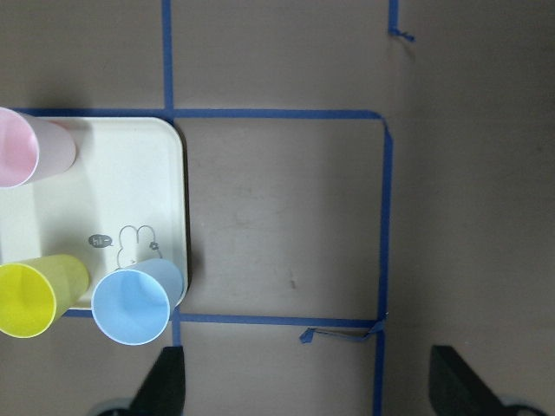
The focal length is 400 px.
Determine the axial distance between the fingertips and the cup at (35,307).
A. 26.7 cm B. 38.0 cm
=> A.
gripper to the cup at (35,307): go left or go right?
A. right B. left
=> B.
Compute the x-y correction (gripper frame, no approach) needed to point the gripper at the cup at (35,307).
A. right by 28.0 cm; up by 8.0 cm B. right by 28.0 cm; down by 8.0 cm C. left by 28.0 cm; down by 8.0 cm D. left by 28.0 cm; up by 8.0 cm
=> C.
